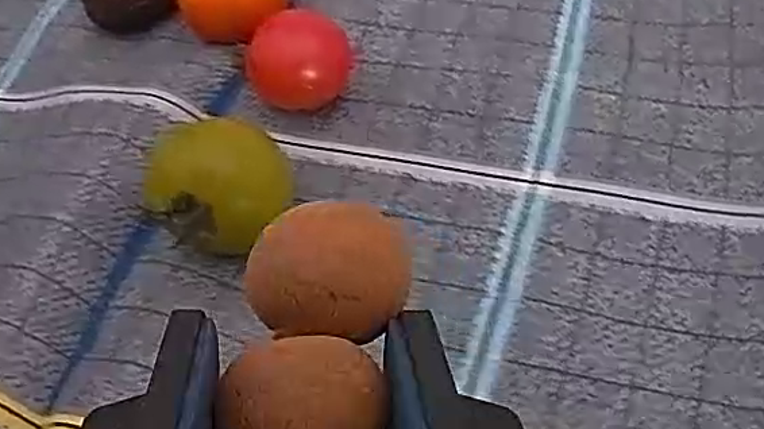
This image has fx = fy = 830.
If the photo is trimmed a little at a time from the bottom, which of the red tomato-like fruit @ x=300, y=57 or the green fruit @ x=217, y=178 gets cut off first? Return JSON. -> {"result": "the green fruit"}
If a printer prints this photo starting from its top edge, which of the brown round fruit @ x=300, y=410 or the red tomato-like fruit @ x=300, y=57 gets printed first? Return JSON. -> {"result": "the red tomato-like fruit"}
